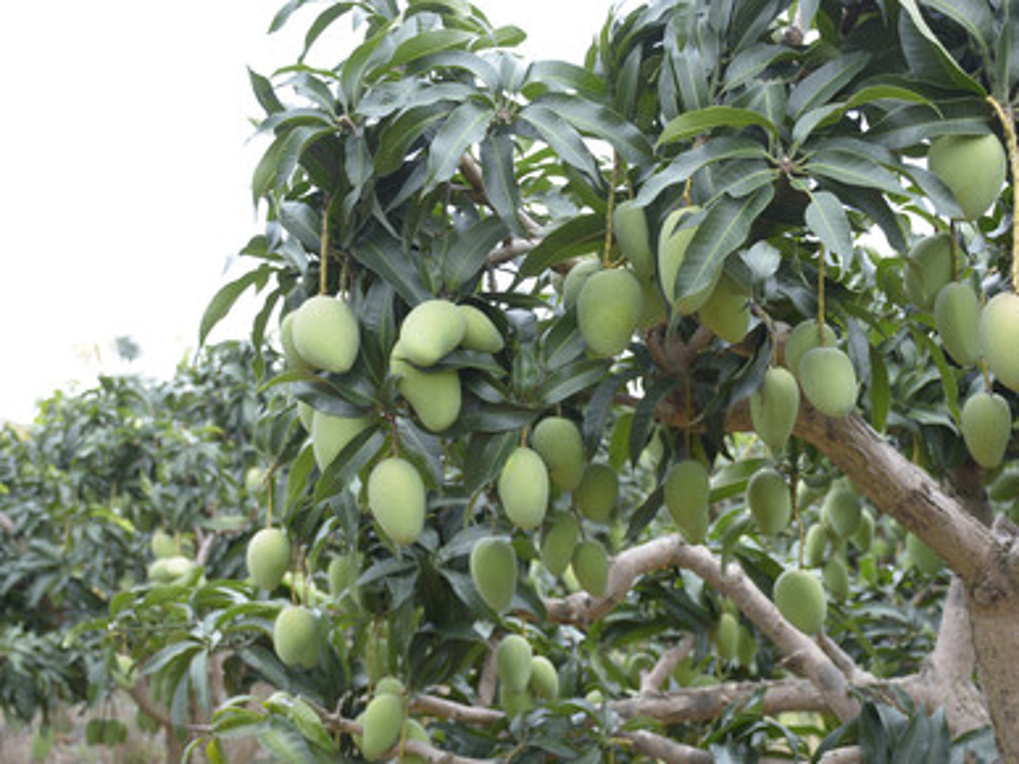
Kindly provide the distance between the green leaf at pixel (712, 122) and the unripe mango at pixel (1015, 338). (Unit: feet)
That's roughly 1.3 feet.
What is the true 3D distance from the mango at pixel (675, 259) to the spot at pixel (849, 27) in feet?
About 1.3 feet.
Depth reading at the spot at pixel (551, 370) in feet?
About 7.1 feet.
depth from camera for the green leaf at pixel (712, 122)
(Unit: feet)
About 6.1 feet.
